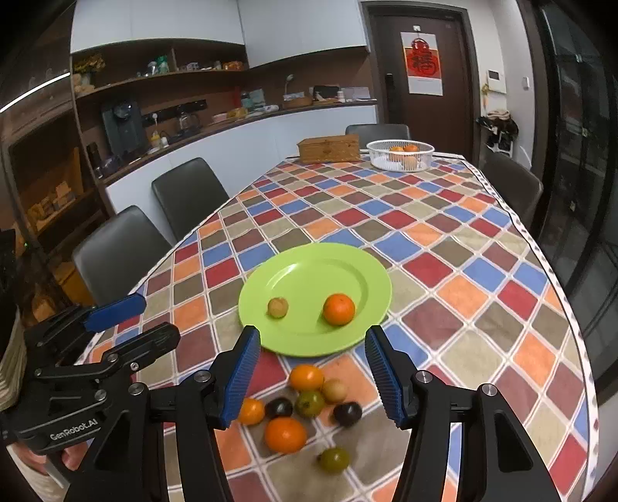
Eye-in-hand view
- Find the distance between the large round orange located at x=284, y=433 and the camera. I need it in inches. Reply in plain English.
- About 6.9 inches from the camera.
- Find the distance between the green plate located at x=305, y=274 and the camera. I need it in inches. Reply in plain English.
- About 15.2 inches from the camera.
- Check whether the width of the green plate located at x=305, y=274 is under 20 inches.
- Yes.
